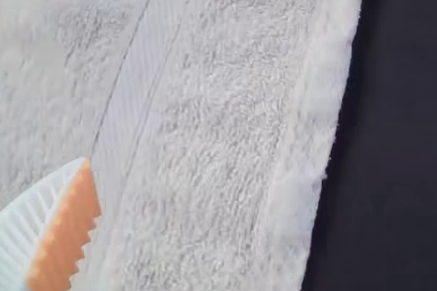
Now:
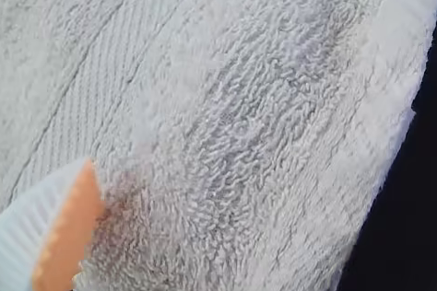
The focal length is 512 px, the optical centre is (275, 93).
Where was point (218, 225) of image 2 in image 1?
out of view
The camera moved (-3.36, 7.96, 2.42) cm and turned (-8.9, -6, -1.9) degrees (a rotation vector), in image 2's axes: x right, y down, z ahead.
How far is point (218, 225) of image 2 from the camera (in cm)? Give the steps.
Match in image 1: out of view, so can't triangulate
Estimated depth ≈ 12.6 cm
